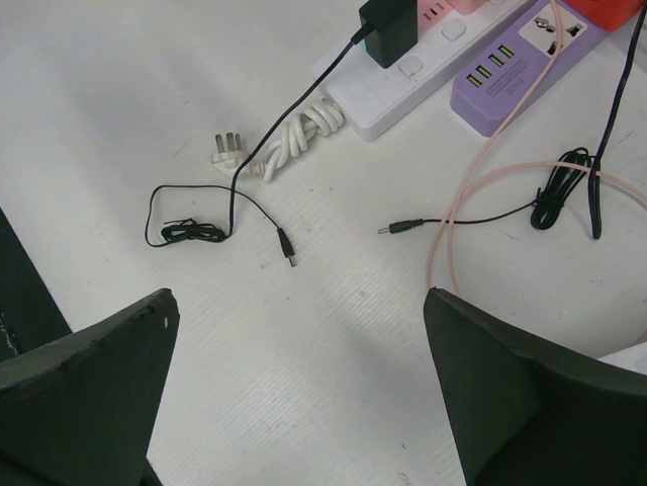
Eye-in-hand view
Of the point at (506, 250) and the point at (574, 463), the one in front from the camera's view is the point at (574, 463).
The point at (163, 33) sits forty-four centimetres from the camera.
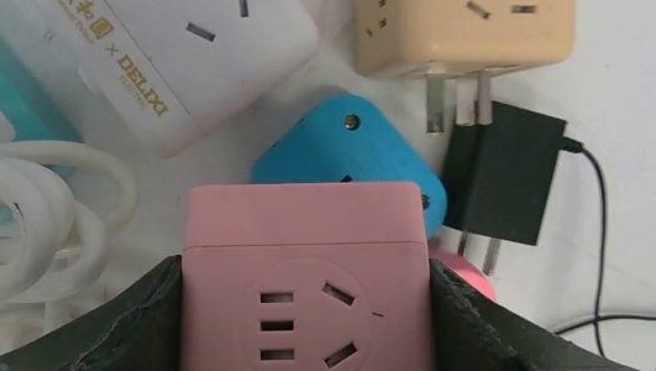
Of the point at (504, 151) and the point at (624, 163), the one in front from the camera's view is the point at (504, 151).
The point at (437, 267) sits twelve centimetres from the camera.
